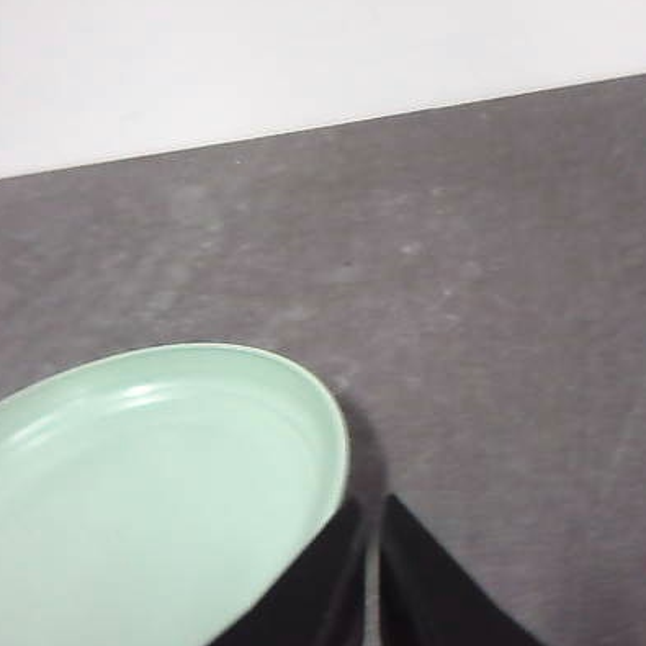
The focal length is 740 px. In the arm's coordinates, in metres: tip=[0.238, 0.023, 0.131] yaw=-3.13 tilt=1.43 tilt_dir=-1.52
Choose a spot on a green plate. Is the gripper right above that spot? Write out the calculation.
Green plate: at (54, 558)
Going straight down, the gripper lands: below the image
Offset right in the image ~ -0.155 m
Offset up in the image ~ 0.123 m
Image right, in the arm's axes = (cos(yaw), sin(yaw)) = (cos(-3.13), sin(-3.13)) = (-1.000, -0.012)
Image up, in the arm's axes = (-sin(yaw), cos(yaw)) = (0.012, -1.000)
Move = offset right * image right + offset up * image up = -0.155 * (-1.000, -0.012) + 0.123 * (0.012, -1.000) = (0.156, -0.121) m
Target = tip + move = (0.238, 0.023) + (0.156, -0.121) = (0.394, -0.098) m
Length of the move = sqrt(0.156**2 + (-0.121)**2) = 0.197 m
Lined up (within 0.02 m)? 0.197 >= 0.02, so no
